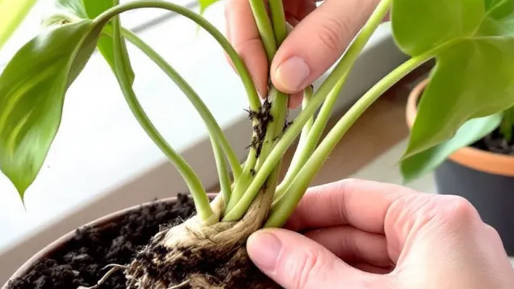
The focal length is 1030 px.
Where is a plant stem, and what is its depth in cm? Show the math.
Location: (153, 131)
Edge pixels: (112, 27), (209, 219)
Size in the image = √((209 - 112)² + (219 - 27)²) = 215 px
Physical size ≈ 11.1 cm
Distance from the camera = focal length × physical size / size in the image = 1030 × 11.1 / 215 = 53.2 cm
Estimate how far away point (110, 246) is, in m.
0.606
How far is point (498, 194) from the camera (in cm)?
77.4
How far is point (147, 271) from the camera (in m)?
0.545
